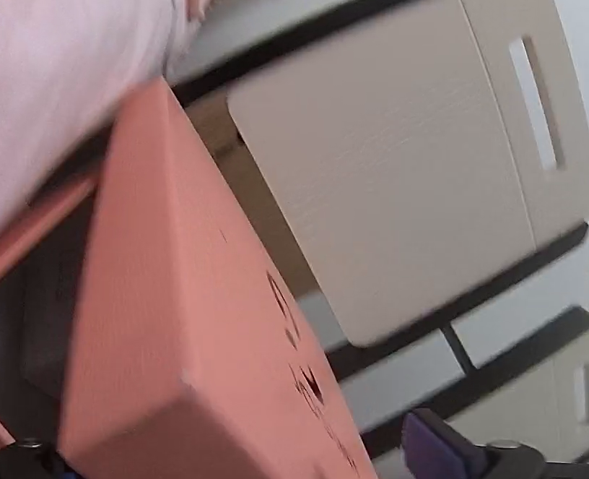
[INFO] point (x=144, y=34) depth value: 33 centimeters
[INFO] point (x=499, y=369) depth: 63 centimeters
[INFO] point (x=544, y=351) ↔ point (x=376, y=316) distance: 25 centimeters
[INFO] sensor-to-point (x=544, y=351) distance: 63 centimeters
